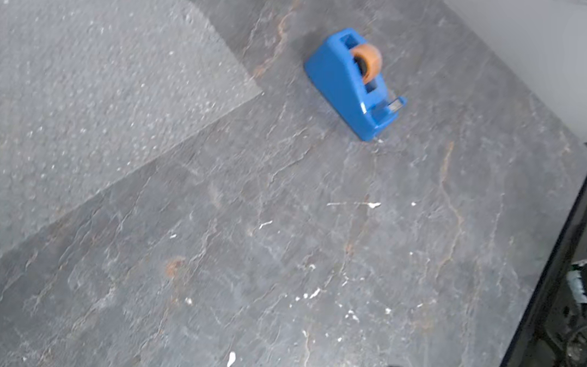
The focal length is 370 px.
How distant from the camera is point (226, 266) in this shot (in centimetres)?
31.6

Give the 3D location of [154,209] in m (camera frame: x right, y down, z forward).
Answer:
(-0.122, 0.022, 0.301)

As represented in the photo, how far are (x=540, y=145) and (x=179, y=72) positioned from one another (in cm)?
53.6

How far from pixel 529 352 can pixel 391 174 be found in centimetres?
21.3

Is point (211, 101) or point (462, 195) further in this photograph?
point (462, 195)

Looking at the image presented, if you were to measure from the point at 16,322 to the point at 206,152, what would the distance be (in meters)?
0.205

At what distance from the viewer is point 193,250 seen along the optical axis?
1.005ft

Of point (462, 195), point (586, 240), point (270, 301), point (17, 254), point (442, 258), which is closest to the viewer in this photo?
point (17, 254)

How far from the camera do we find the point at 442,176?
49.9 cm

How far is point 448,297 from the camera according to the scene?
0.425 metres

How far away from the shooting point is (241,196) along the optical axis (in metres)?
0.349

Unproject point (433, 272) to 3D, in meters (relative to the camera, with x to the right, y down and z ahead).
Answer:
(0.138, 0.086, 0.429)

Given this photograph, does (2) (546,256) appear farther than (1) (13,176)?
Yes

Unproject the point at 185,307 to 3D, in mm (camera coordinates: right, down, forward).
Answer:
(-89, 95, 286)

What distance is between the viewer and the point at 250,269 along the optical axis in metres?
0.327

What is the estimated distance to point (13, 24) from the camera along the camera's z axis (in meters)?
0.296

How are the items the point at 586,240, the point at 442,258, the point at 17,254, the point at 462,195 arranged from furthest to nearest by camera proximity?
1. the point at 586,240
2. the point at 462,195
3. the point at 442,258
4. the point at 17,254

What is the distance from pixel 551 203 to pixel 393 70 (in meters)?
0.264

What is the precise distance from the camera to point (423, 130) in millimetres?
516

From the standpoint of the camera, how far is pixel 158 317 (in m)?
0.273

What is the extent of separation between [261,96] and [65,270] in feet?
0.857

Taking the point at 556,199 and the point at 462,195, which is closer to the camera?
the point at 462,195

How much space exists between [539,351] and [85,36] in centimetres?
55.8
